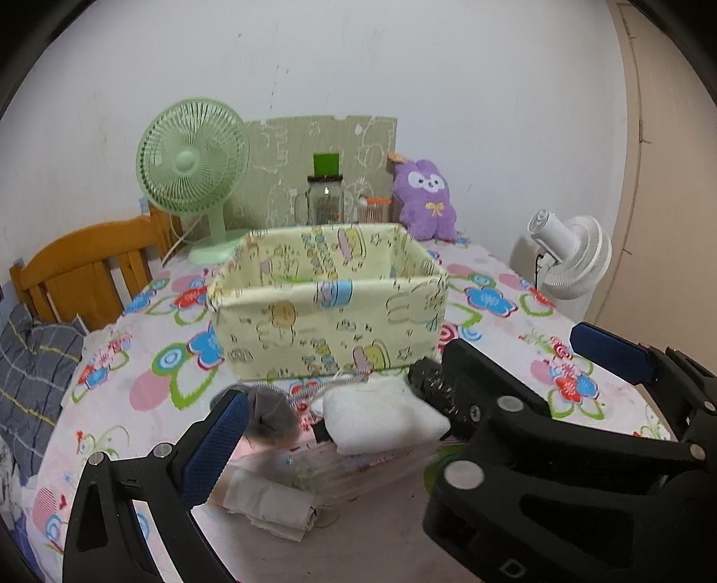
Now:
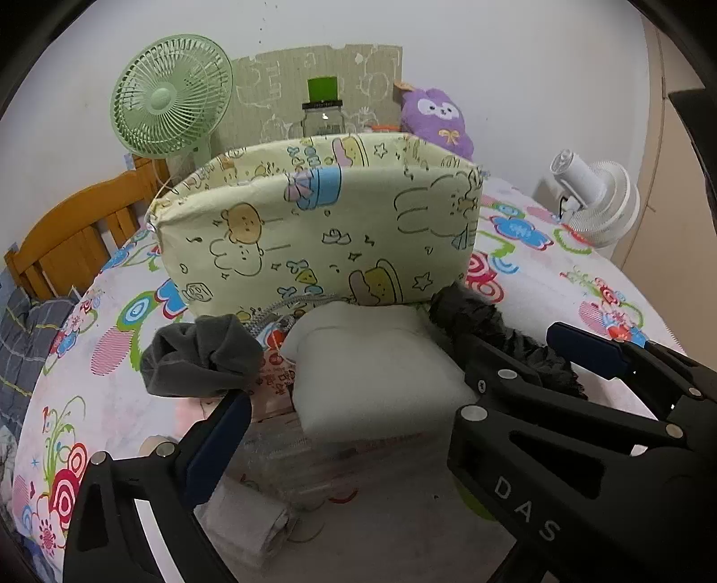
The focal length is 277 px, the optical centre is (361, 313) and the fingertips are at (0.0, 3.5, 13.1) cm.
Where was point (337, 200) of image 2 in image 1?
[348, 302]
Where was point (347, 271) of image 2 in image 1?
[352, 347]
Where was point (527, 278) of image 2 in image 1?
[488, 344]
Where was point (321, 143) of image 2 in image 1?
[328, 232]
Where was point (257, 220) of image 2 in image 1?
[293, 313]
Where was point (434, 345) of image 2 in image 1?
[415, 398]
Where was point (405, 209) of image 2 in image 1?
[393, 307]
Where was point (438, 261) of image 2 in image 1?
[415, 340]
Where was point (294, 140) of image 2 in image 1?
[306, 227]
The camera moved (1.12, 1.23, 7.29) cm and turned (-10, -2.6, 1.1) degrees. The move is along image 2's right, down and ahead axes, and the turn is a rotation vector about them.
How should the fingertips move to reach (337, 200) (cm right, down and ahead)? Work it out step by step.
Same point in image 1: (348, 302)
Lens distortion: too large to triangulate
Depth by eye ≈ 12.8 cm
Right of the camera ≈ -1.2 cm
Down from the camera ≈ -5.6 cm
From the fingertips = (right, down, depth) - fingertips = (-1.2, -5.6, 12.8) - (0.0, 3.5, 13.1) = (-1.2, -9.1, -0.3) cm
If I closed now, would that point be between the fingertips? no
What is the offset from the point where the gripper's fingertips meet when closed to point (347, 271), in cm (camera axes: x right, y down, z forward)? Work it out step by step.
Same point in image 1: (352, 347)
Lens distortion: small
Without the rotation = (352, 347) rotated by (10, 2.6, -1.1) degrees = (365, 299)
Parallax in y = 299 - 271 = 28 px
Pixels from centre = 299 - 313 = -14 px
Depth = (focal length × move down - pixels from centre × move ahead) / parallax = (277 × 1.23 - (-14) × 7.29) / 28 = (340.71 - (-102.06)) / 28 = 442.77 / 28 = 15.8 cm
Right of the camera = (x - centre x) × depth / focal length = (347 - 361) × 15.8 / 277 = -0.8 cm
Down from the camera = (y - centre y) × depth / focal length = (271 - 313) × 15.8 / 277 = -2.4 cm
From the fingertips = (right, down, depth) - fingertips = (-0.8, -2.4, 15.8) - (0.0, 3.5, 13.1) = (-0.8, -5.9, 2.7) cm
If I closed now, would that point be between the fingertips? no
